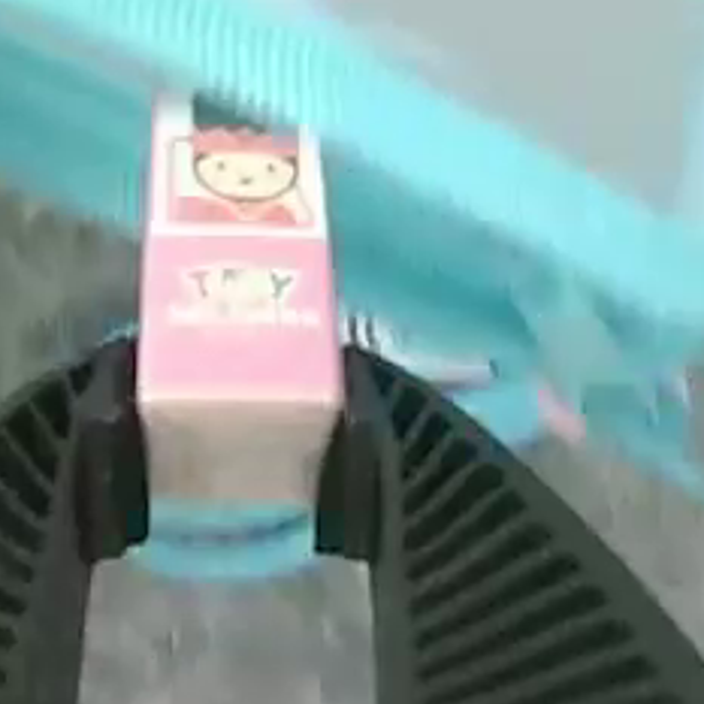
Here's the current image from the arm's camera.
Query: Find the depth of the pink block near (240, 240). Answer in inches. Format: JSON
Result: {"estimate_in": 4.8}
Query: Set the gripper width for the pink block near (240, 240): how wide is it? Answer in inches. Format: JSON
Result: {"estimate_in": 0.6}
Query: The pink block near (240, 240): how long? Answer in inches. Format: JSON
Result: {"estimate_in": 1.4}
